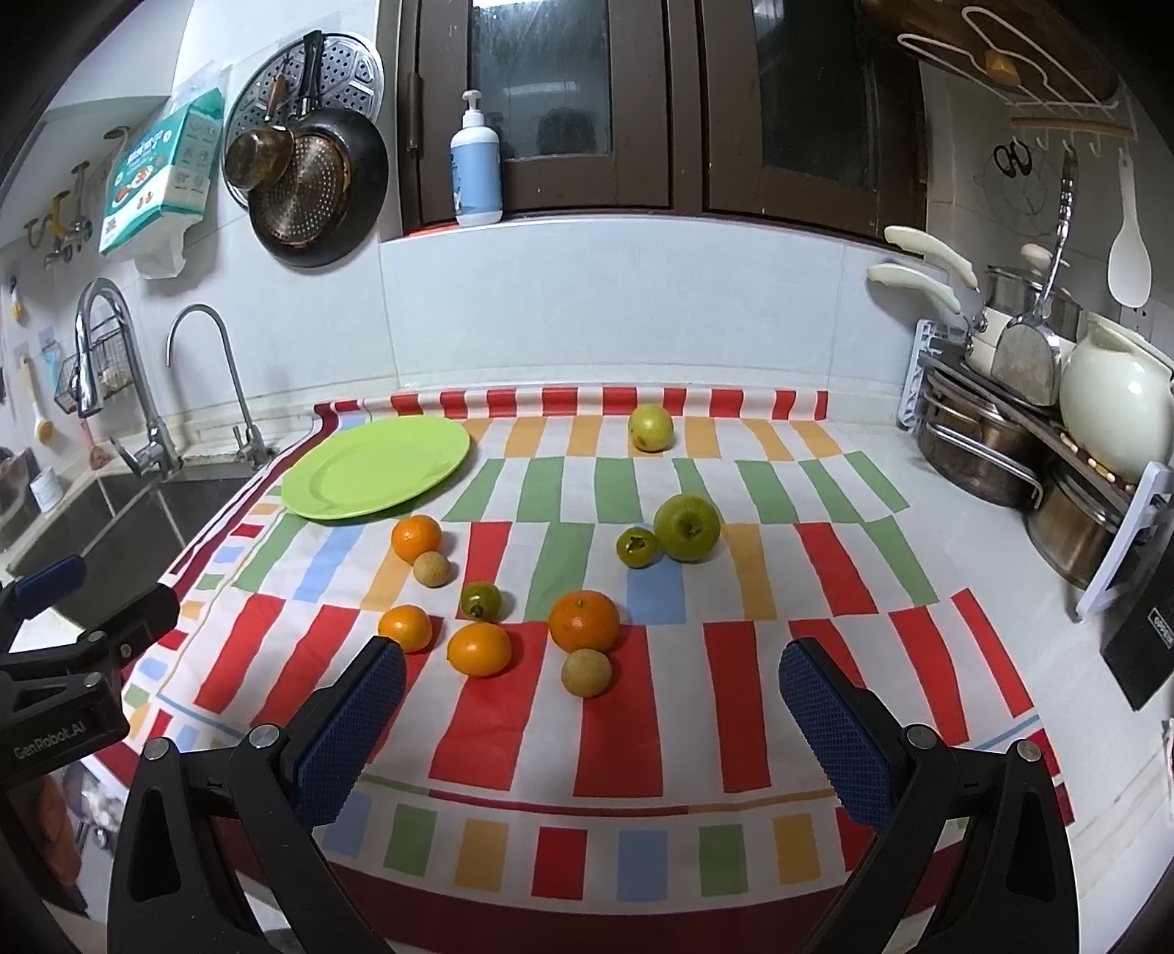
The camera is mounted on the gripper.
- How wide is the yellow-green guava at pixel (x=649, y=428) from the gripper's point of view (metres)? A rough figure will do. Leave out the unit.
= 0.05
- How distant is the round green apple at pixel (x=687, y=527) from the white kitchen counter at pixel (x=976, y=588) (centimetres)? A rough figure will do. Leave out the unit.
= 28
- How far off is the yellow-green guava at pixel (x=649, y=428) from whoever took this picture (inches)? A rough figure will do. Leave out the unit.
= 18
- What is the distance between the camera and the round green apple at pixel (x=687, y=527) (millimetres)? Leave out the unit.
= 319
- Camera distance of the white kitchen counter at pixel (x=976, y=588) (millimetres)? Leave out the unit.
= 287
